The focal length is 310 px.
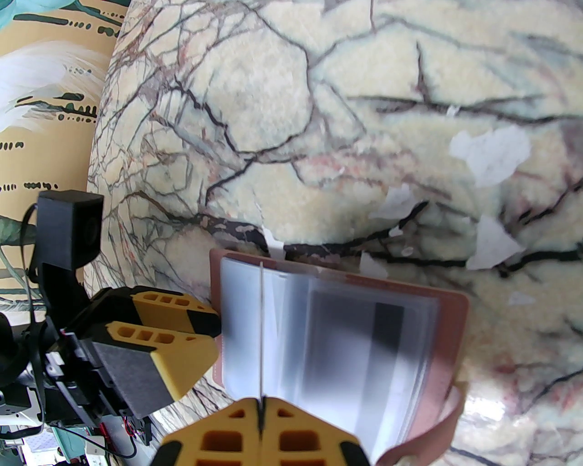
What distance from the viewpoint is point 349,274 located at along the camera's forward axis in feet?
0.477

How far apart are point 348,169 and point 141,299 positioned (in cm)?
16.5

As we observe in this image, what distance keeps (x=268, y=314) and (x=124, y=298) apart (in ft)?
0.359

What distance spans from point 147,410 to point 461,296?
0.182 m

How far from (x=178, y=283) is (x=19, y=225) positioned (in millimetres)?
510

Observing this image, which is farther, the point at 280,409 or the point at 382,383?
the point at 382,383

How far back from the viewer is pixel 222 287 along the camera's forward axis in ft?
0.661

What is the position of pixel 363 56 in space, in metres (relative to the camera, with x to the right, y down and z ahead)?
(0.053, -0.095, 0.134)

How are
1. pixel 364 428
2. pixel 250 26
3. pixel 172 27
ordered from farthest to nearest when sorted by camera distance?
pixel 172 27 > pixel 250 26 > pixel 364 428

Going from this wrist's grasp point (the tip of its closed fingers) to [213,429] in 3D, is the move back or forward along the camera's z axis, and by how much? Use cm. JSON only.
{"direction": "back", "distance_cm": 2.3}

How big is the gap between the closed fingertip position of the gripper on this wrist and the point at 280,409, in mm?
13

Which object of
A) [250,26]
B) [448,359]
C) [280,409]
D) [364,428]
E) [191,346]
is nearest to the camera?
[280,409]

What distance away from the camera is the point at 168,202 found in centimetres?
27.3

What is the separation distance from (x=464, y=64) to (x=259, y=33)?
0.149 metres

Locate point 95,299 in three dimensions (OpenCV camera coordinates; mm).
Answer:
(-133, 50, 211)

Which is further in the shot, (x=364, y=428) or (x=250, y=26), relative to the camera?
(x=250, y=26)

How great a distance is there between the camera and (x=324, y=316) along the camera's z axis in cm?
14.7

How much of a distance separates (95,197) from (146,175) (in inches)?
5.39

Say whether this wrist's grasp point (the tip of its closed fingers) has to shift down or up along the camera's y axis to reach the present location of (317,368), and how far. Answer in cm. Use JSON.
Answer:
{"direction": "down", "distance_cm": 2.1}

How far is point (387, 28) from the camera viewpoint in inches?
4.78

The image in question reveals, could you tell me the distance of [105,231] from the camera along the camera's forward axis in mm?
420

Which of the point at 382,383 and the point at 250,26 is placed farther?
the point at 250,26

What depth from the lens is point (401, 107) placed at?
123mm

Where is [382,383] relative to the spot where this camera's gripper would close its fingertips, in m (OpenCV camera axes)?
(0.053, 0.020, 0.034)

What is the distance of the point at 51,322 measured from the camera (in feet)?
0.528

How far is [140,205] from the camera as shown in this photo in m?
0.321

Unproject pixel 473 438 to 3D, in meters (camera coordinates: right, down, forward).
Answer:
(0.101, 0.098, 0.092)
